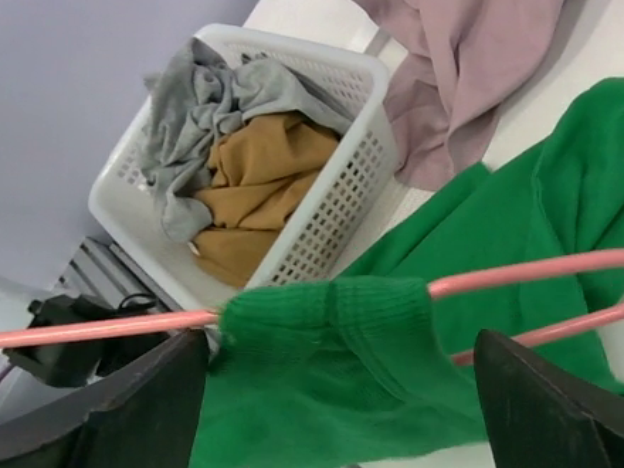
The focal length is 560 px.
distance from camera to pixel 271,440: 0.195m
depth to pixel 335,372: 0.157m
line length pixel 429,210 to pixel 64,440: 0.425m
dist pixel 271,440 to pixel 78,352: 0.395m
pixel 64,440 range from camera: 0.077m
which nearer pixel 149,292 or pixel 326,333: pixel 326,333
distance from pixel 149,292 to pixel 335,372: 0.602m
